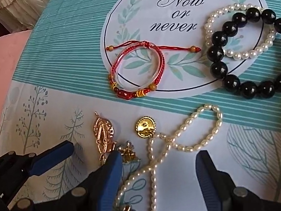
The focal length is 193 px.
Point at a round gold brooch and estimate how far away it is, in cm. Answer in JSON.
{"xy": [146, 126], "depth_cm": 17.0}
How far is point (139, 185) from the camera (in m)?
0.161
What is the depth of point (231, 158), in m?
0.141
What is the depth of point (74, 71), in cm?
23.3
